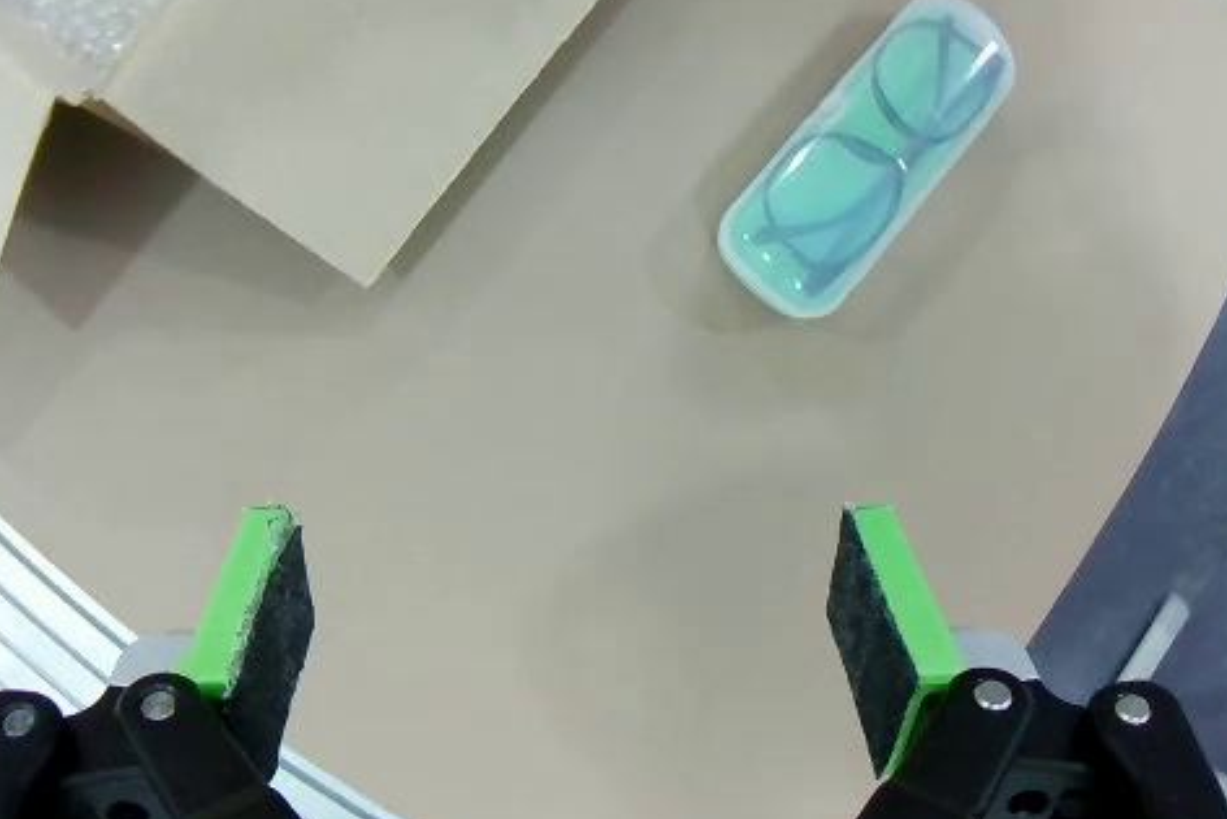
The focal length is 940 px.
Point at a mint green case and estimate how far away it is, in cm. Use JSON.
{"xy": [835, 196], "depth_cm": 37.8}
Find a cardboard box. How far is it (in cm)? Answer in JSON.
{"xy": [328, 66], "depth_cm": 31.1}
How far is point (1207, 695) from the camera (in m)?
1.402
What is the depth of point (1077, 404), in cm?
42.4
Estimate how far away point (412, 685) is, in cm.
37.5
